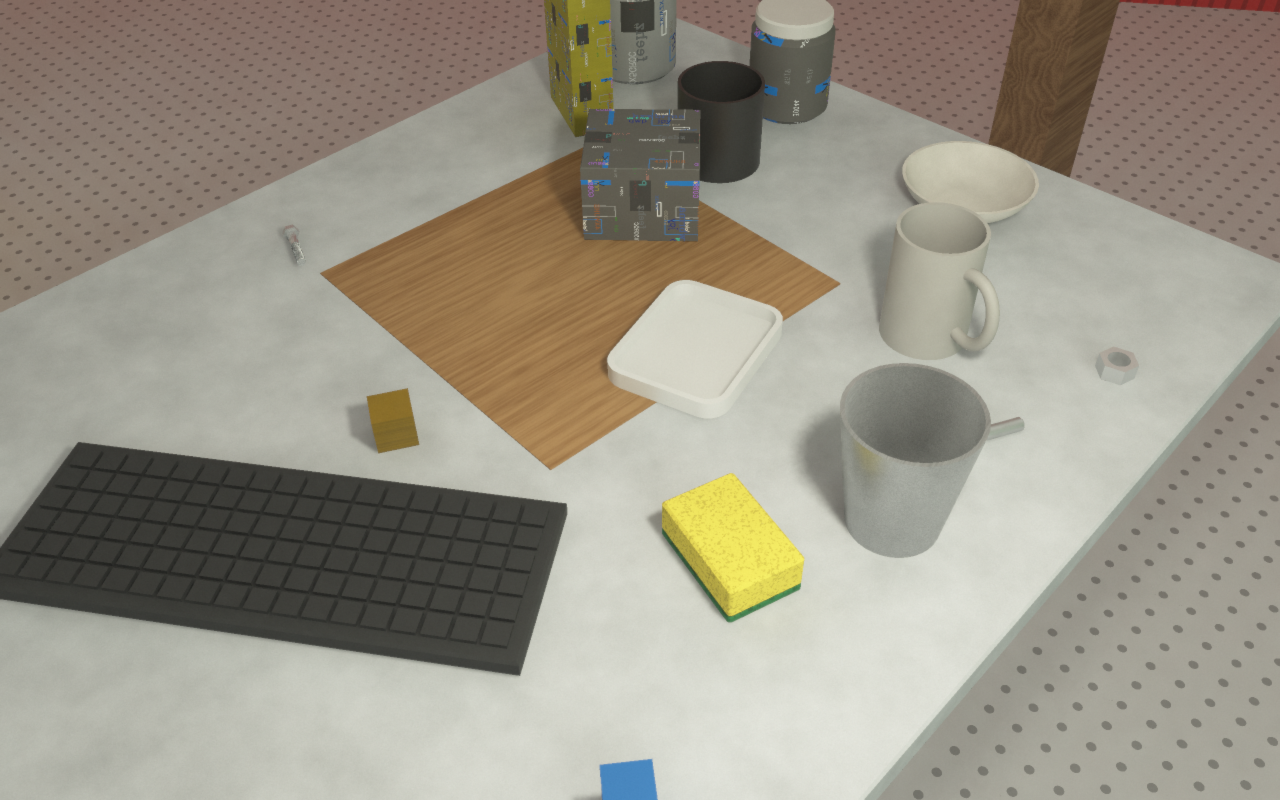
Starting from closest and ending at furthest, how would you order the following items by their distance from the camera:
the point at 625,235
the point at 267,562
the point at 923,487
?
the point at 923,487 → the point at 267,562 → the point at 625,235

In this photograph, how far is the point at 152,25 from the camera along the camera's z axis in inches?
120.29

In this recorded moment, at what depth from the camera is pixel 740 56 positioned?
125.9 centimetres

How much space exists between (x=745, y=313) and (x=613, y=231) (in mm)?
151

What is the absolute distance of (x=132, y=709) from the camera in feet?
2.235

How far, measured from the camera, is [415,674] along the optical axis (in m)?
0.696

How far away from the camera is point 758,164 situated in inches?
43.09

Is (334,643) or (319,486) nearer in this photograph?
(334,643)

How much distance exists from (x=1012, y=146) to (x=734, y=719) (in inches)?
62.95

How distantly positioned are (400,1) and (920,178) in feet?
7.994

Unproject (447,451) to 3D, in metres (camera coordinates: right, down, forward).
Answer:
(-0.138, 0.037, 0.831)

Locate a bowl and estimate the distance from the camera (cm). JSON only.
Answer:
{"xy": [971, 178], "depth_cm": 106.8}

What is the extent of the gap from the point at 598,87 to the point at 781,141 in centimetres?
18.6

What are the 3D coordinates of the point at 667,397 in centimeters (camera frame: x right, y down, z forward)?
(2.0, -0.2, 85.5)

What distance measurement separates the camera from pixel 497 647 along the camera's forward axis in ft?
2.272

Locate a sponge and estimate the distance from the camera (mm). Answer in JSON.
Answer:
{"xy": [732, 547], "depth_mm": 722}

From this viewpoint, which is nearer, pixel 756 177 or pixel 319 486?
pixel 319 486

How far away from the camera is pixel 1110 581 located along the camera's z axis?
1696mm

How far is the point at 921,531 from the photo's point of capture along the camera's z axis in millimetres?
733
